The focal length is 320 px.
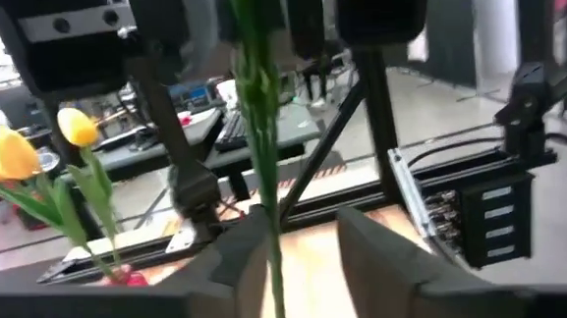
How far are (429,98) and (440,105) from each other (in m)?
0.334

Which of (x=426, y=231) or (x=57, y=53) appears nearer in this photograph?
(x=57, y=53)

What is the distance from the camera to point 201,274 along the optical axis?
6.1cm

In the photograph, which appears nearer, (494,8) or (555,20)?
(555,20)

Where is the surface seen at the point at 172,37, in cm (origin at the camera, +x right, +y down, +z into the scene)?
(-4.5, -4.9, 12.7)

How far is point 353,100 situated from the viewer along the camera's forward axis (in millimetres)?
518

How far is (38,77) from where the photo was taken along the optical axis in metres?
0.135

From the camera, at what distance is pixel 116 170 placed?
2.957ft

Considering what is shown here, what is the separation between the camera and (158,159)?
894 mm

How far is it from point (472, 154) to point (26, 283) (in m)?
3.142

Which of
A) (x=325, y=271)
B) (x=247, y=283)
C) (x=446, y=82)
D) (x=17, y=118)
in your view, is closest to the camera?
(x=247, y=283)

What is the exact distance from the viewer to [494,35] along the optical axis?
3.457 m

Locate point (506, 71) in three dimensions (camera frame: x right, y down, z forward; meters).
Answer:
(2.486, -0.981, 3.600)

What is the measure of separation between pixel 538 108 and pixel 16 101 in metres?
4.257

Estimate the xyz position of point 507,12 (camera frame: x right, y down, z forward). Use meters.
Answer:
(2.318, -1.521, 3.350)

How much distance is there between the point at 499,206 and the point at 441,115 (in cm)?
300.4

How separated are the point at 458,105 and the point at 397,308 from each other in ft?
12.601

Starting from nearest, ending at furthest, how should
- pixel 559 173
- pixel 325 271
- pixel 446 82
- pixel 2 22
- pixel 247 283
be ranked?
pixel 247 283 < pixel 2 22 < pixel 325 271 < pixel 559 173 < pixel 446 82

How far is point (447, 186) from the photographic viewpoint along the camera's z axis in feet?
1.905

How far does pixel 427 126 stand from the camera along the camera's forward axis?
3.130 metres

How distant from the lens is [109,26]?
0.456 ft

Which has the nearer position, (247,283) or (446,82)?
(247,283)

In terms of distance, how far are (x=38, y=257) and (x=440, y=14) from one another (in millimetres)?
4834
